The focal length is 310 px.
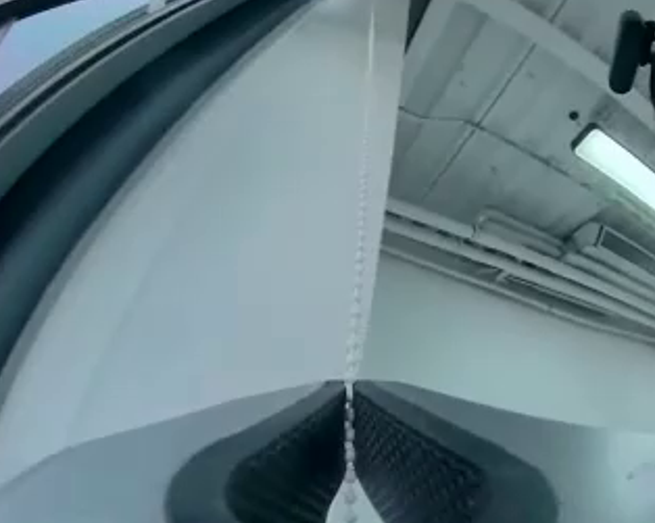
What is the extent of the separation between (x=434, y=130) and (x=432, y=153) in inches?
6.52

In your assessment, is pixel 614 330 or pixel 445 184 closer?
pixel 445 184

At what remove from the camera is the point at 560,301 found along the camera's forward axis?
225.6 cm

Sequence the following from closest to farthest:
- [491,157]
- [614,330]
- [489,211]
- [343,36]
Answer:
[343,36], [491,157], [489,211], [614,330]

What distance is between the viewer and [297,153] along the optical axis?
304 mm

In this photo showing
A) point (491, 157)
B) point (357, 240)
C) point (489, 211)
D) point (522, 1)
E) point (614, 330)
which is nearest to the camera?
point (357, 240)

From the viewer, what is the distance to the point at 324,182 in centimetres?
29.2

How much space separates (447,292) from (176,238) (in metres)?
2.161

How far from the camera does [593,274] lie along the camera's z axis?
1.965m

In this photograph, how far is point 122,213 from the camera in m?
0.225

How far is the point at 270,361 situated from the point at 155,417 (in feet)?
0.260

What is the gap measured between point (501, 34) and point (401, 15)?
2.982ft

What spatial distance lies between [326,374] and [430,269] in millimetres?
2114

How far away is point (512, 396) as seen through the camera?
1903 millimetres

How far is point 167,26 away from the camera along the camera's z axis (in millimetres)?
241

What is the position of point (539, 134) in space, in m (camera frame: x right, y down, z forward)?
(1.197, -0.703, 1.487)

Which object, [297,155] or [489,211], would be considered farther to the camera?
[489,211]

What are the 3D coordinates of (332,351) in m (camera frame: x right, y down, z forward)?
(0.003, 0.063, 0.218)

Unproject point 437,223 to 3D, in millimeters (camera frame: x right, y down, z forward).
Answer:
(655, -220, 1814)

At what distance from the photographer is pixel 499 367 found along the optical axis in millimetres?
1979

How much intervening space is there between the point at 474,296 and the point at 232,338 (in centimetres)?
230.0

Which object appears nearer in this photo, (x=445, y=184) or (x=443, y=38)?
(x=443, y=38)

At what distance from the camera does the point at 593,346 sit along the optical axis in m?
2.257
